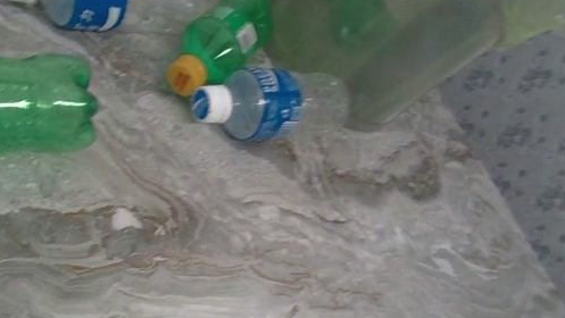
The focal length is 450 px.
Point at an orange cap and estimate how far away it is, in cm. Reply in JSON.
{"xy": [187, 74], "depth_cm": 36.3}
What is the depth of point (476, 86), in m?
0.74
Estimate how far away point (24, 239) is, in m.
0.28
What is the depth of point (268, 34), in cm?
45.0
